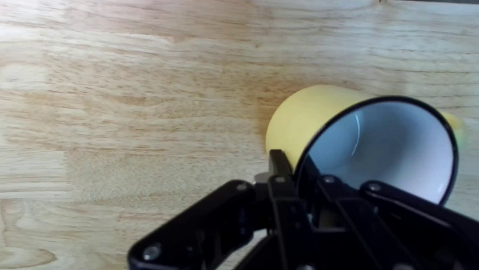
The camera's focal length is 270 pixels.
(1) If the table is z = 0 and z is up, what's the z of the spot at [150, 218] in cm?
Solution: 0.0 cm
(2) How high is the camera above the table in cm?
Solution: 23.2 cm
